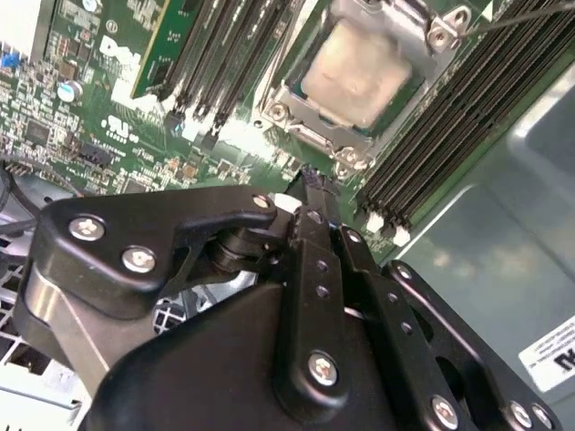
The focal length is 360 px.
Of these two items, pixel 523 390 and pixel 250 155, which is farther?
pixel 250 155

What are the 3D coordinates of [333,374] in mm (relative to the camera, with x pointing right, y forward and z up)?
(8, 63, -28)

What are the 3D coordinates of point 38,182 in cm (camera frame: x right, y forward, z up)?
(-15.7, 22.5, 2.1)

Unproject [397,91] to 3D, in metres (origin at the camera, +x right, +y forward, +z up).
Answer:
(0.055, 0.180, 0.062)

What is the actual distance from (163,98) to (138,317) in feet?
0.456

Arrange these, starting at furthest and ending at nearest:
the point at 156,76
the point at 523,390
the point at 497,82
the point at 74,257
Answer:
the point at 497,82
the point at 156,76
the point at 523,390
the point at 74,257

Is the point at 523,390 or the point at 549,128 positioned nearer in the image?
the point at 523,390

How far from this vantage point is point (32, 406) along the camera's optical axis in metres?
0.198

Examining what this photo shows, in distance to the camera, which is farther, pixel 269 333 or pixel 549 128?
pixel 549 128

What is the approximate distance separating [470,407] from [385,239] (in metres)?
0.155

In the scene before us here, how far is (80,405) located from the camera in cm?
20.0

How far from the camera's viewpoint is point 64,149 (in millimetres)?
201

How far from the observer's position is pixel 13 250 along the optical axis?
0.771ft

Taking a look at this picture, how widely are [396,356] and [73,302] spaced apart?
0.064 metres

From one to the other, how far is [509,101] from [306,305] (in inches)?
6.94

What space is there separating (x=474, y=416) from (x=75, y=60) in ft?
0.702

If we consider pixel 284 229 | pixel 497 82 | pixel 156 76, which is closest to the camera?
pixel 284 229

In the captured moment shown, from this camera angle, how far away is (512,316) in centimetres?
15.1

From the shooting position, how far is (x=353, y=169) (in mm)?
209

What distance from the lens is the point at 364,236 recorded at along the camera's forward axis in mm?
236

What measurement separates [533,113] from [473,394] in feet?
0.537

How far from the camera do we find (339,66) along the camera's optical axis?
0.171m

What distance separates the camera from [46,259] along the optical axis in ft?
0.214
